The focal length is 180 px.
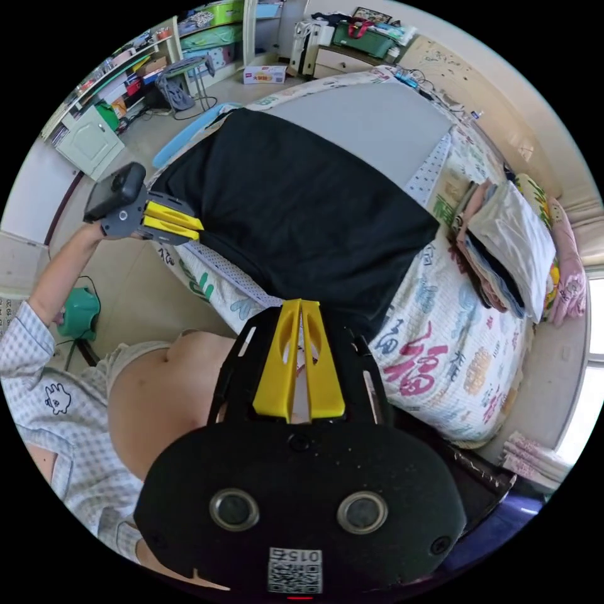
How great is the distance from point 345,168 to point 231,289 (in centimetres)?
39.3

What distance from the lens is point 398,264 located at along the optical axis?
0.367m

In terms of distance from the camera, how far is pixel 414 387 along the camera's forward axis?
425mm

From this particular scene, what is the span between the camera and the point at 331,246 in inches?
13.76

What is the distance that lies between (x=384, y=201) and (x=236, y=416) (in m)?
0.471

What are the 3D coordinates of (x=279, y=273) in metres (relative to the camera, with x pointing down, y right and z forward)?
(-0.067, -0.047, 0.336)

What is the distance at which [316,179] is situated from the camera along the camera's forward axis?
0.339 metres

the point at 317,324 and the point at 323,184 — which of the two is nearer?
the point at 317,324

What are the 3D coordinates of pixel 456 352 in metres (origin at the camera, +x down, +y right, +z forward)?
(0.141, 0.488, 0.432)

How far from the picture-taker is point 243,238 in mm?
324

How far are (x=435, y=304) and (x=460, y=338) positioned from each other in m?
0.179

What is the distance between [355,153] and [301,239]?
13.35 inches

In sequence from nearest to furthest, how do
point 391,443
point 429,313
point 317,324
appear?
point 391,443 < point 317,324 < point 429,313

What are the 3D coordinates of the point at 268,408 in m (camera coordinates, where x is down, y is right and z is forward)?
(0.037, -0.013, 0.059)

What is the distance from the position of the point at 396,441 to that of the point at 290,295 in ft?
1.005

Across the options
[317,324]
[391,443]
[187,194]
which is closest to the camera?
[391,443]

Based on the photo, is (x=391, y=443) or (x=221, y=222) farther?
(x=221, y=222)

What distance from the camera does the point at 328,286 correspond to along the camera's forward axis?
353mm

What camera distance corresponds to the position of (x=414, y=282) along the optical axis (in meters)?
0.399

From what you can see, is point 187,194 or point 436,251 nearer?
point 187,194

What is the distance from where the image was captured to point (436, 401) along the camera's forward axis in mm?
437

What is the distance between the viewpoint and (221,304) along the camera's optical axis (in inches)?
14.85

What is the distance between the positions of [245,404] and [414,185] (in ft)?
2.107
